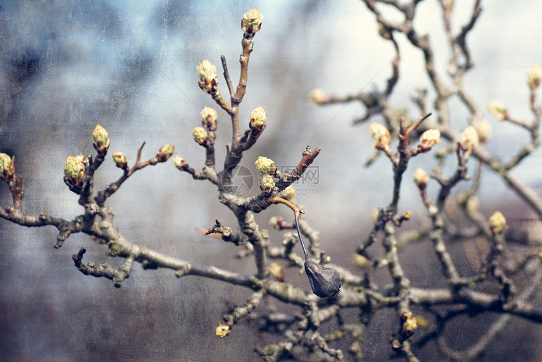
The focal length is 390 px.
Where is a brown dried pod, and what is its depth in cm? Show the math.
Pixel: (322, 279)
Edges: (305, 259), (336, 294)
Apparent size = sqrt((336 - 305)**2 + (294 - 259)**2) = 47 px
Actual size ~ 2.1 cm
Distance from the camera = focal length * actual size / apparent size = 390 * 2.1 / 47 = 17.4 cm
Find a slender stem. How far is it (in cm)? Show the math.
Pixel: (300, 238)
Edges: (295, 214), (306, 259)
Apparent size = sqrt((306 - 295)**2 + (259 - 214)**2) = 46 px
Actual size ~ 2.1 cm
Distance from the camera = focal length * actual size / apparent size = 390 * 2.1 / 46 = 17.8 cm
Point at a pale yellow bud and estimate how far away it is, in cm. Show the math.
Pixel: (207, 77)
Edges: (203, 59), (211, 94)
Apparent size = sqrt((211 - 203)**2 + (94 - 59)**2) = 36 px
Actual size ~ 1.7 cm
Distance from the camera = focal length * actual size / apparent size = 390 * 1.7 / 36 = 18.4 cm
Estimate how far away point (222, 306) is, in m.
0.268
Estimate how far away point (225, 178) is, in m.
0.204
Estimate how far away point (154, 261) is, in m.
0.221
